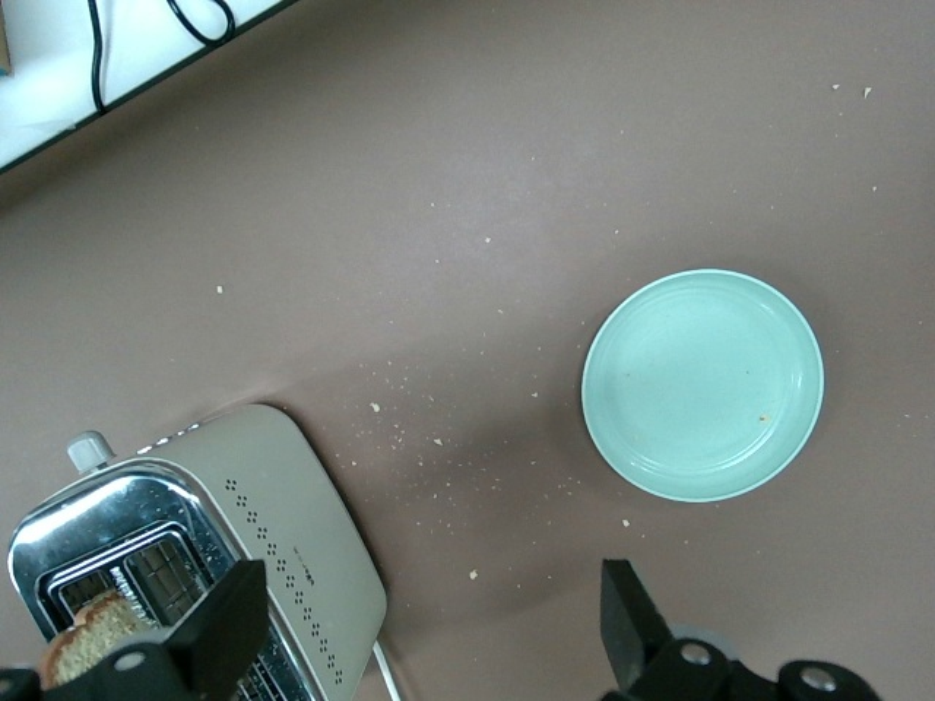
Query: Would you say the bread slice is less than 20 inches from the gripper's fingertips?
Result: Yes.
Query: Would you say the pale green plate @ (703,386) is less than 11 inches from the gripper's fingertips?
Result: No.
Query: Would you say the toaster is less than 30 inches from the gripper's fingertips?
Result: Yes.
